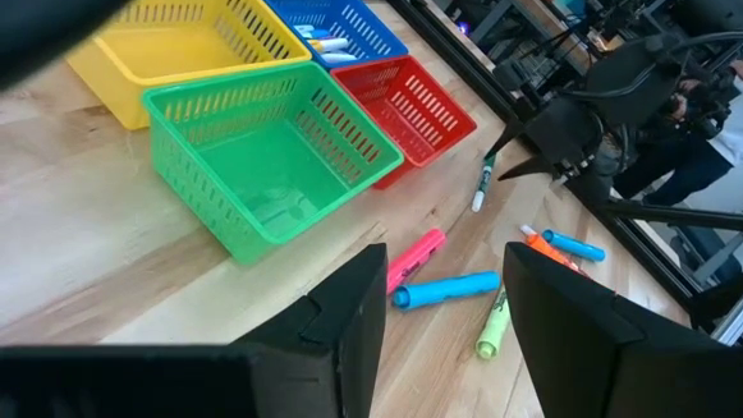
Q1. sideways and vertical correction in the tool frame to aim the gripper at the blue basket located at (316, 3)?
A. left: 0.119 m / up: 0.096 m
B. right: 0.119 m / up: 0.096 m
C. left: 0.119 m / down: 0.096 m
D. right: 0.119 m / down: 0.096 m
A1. A

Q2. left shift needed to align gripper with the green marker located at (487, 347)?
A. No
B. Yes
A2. A

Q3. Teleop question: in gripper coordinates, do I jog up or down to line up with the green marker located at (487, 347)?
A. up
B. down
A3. B

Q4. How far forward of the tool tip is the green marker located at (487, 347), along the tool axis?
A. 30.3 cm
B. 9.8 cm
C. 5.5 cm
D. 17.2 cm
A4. D

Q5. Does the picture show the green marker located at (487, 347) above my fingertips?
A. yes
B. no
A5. B

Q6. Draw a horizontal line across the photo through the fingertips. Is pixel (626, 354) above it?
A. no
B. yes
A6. A

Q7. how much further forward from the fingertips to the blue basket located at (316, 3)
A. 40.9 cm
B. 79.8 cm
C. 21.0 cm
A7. A

